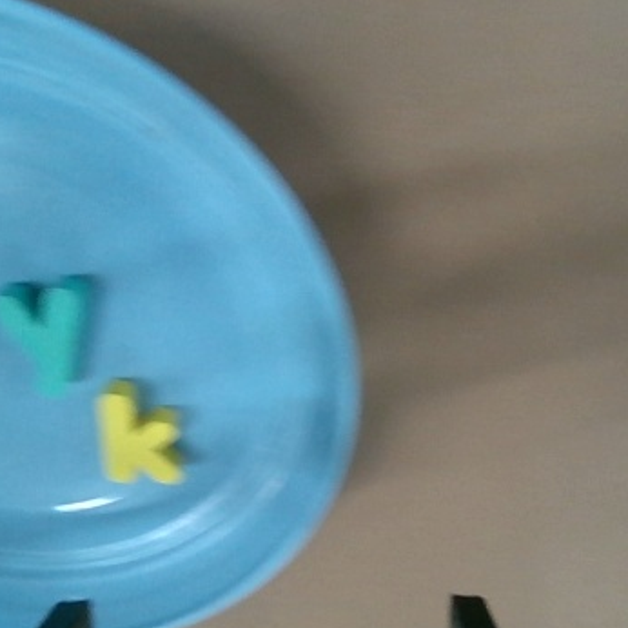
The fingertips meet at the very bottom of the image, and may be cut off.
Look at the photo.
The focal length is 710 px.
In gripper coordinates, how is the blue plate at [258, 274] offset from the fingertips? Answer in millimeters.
5 millimetres to the left, 81 millimetres up and 23 millimetres forward, gripper frame.
